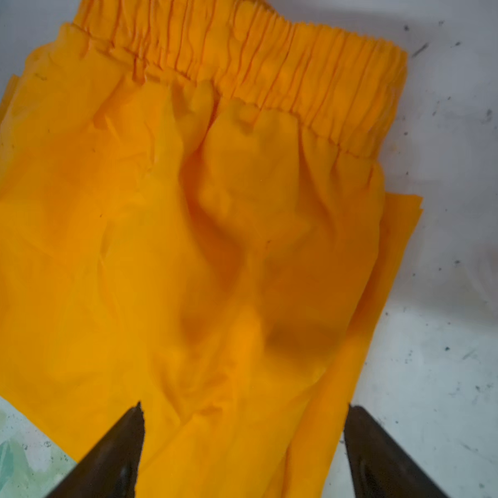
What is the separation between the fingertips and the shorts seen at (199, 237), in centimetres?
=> The fingertips are 7.2 centimetres from the shorts seen at (199, 237).
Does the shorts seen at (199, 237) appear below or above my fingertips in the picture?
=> The shorts seen at (199, 237) appears above the fingertips in the picture.
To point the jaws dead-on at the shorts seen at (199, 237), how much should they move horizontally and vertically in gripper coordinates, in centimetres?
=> Aligning the claw with the shorts seen at (199, 237) in the end effector's frame takes 1.9 centimetres left and 3.9 centimetres up.
